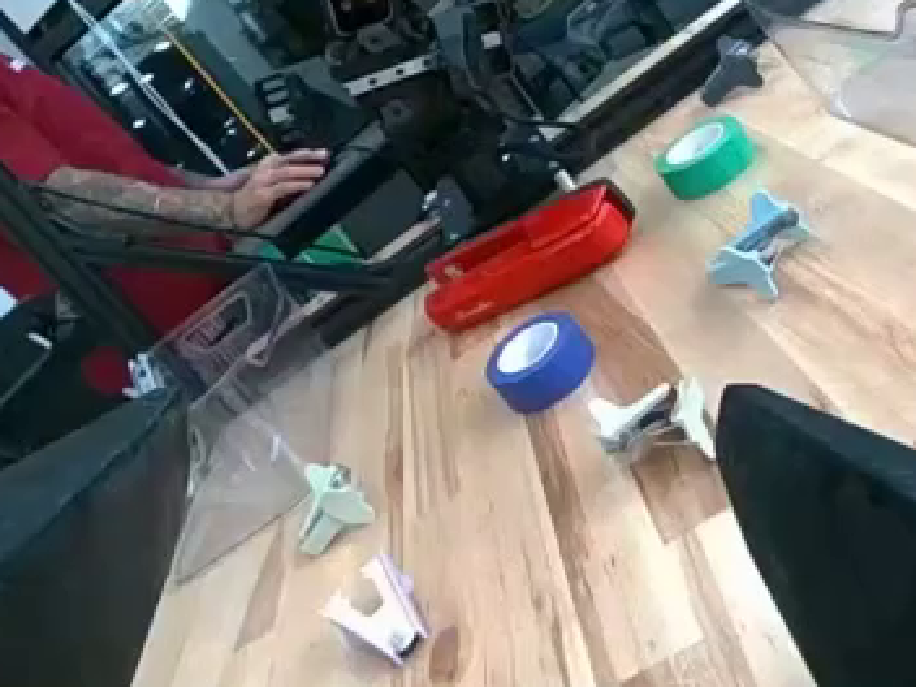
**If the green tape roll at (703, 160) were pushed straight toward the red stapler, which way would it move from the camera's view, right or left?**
left

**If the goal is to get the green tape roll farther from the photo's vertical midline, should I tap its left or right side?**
left

